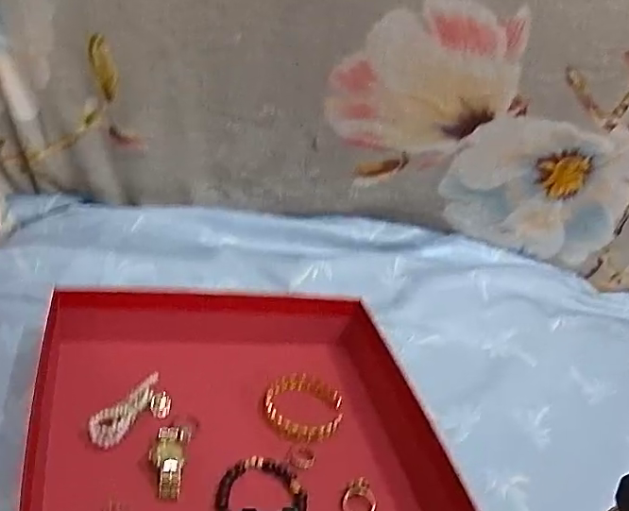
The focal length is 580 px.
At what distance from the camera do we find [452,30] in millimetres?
502

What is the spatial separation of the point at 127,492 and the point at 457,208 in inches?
17.95

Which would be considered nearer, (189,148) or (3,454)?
(3,454)

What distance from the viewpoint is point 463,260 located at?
61.0 centimetres

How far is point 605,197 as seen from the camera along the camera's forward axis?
60.2 centimetres

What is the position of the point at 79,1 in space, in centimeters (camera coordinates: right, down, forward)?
(-21.0, -25.0, 48.2)

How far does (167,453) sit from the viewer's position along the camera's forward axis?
32.6cm

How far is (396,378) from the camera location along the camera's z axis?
39.8 cm

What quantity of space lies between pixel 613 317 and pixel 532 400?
0.217 metres

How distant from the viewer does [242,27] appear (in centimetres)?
50.6

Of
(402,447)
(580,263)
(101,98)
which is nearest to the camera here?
(402,447)

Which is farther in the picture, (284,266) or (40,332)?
(284,266)

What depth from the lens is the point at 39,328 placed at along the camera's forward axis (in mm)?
420

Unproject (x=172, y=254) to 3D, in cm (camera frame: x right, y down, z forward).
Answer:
(-13.0, -0.3, 52.6)

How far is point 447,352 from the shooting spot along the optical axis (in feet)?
1.656

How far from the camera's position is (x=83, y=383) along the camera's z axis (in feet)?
1.241

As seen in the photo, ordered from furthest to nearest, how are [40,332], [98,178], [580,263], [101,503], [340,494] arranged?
[580,263] > [98,178] > [40,332] > [340,494] > [101,503]

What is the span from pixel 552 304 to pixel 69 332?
483mm

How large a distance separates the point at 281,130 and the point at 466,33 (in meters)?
0.204

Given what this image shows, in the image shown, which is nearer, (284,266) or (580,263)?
(284,266)

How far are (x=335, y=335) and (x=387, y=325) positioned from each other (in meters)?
0.064

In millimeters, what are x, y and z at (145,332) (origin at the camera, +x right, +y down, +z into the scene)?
(-129, 57, 431)

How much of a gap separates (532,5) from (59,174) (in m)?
0.505
